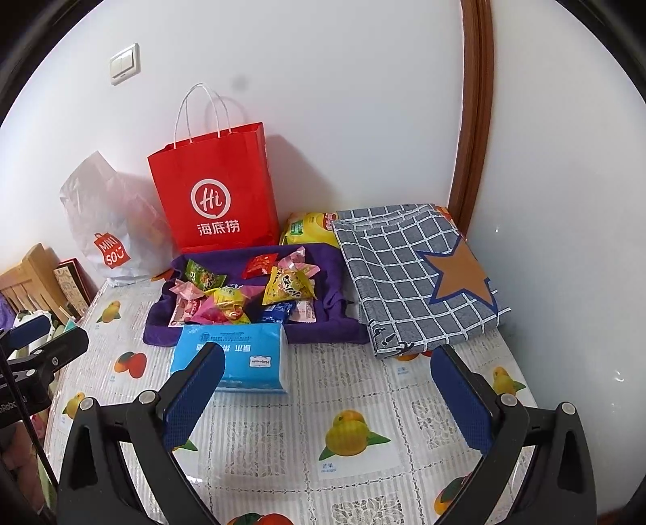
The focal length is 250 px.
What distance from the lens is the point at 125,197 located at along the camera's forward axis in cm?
37.1

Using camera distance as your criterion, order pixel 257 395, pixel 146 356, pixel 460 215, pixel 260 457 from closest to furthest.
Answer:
pixel 260 457, pixel 257 395, pixel 146 356, pixel 460 215

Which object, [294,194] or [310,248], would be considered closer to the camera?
[310,248]

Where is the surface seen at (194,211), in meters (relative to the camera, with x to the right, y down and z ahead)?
(-0.267, -0.126, 0.435)

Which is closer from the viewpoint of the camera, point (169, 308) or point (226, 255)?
point (169, 308)

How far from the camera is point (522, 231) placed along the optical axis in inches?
15.57

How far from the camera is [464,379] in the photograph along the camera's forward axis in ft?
0.253

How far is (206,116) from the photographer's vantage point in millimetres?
411

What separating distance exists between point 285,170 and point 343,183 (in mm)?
140

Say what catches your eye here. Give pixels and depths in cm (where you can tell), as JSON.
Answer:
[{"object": "folded grey checked cloth", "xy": [420, 275], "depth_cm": 44.0}, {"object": "purple cloth", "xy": [323, 331], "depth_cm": 35.2}, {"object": "blue tissue pack", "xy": [233, 355], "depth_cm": 28.3}, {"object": "red paper bag", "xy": [217, 194], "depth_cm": 41.8}, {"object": "white Miniso plastic bag", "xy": [108, 218]}, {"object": "yellow chip bag", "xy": [310, 228], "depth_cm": 52.7}]

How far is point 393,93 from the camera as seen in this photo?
42.6 centimetres

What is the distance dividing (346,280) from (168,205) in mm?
392

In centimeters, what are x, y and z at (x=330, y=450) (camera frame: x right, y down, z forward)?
(0.2, 21.0, 24.4)

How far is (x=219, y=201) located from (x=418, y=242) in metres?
0.404

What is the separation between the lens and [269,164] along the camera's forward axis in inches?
20.01

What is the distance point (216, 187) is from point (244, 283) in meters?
0.193

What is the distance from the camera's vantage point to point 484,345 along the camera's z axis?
0.347 metres

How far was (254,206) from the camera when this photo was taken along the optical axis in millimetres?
442
